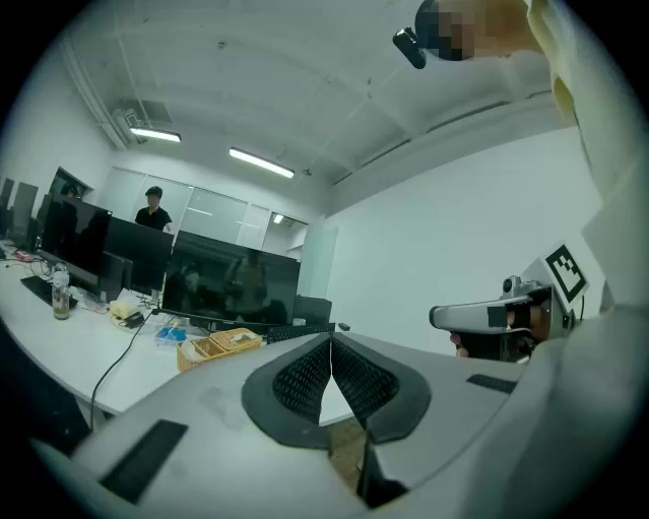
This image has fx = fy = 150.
What is the depth value of the surface at (354, 185)? 2.82 m
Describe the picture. A fisheye view from a gripper shows an office with monitors and clutter on a white desk, a person standing behind them, and another person on the right holding a handheld device with a square black-and-white marker.
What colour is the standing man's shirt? The man standing behind the monitors is wearing a black shirt.
Depth-wise, the spot seen at (221, 346) or the surface at (428, 178): which comes first? The spot seen at (221, 346)
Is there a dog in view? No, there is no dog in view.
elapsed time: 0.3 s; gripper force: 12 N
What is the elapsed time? The elapsed time is 0.3 s.
Need depth of the surface at (298, 234) from the camera. 3.54 m
